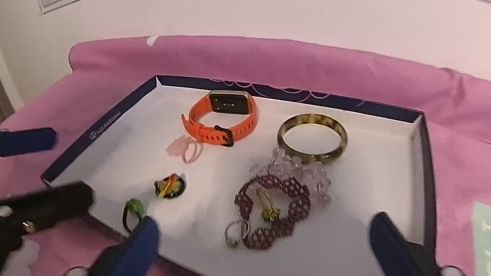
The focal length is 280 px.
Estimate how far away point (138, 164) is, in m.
0.236
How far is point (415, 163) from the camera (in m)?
0.207
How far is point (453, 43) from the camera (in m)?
0.242
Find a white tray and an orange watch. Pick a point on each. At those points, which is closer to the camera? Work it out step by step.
White tray: pixel (324, 271), depth ≈ 15.3 cm
Orange watch: pixel (220, 101), depth ≈ 27.6 cm
Compare the depths: 15.3 < 27.6
Closer to the camera: white tray
